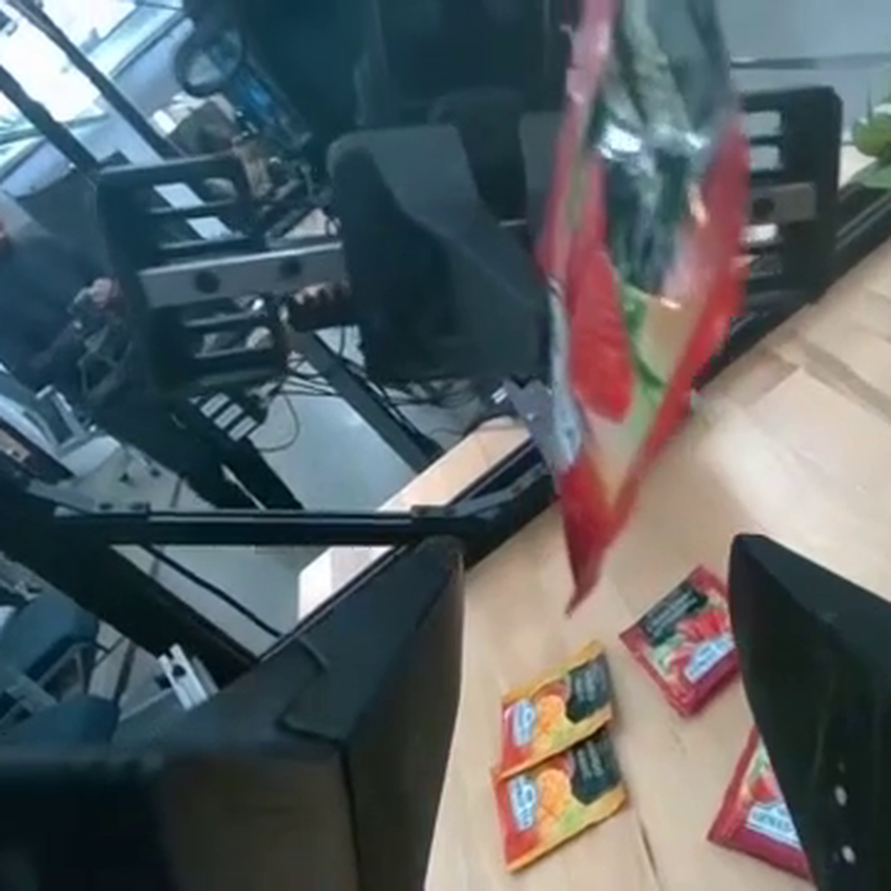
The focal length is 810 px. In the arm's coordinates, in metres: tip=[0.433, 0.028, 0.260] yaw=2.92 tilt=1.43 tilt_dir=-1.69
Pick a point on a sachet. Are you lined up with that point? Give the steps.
Sachet: pixel (632, 275)
Going straight down, the gripper lands at: (608, 578)
Offset right in the picture ≈ 0.026 m
Offset up in the picture ≈ -0.003 m
Picture right, in the arm's axes = (cos(yaw), sin(yaw)) = (cos(2.92), sin(2.92)) = (-0.976, 0.220)
Picture up, in the arm's axes = (-sin(yaw), cos(yaw)) = (-0.220, -0.976)
Move = offset right × picture right + offset up × picture up = 0.026 × (-0.976, 0.220) + (-0.003) × (-0.220, -0.976) = (-0.025, 0.009) m
Target = tip + move = (0.433, 0.028) + (-0.025, 0.009) = (0.408, 0.037) m
Length of the move = √((-0.025)² + 0.009²) = 0.027 m
Lined up (within 0.02 m)? 0.027 ≥ 0.02, so no
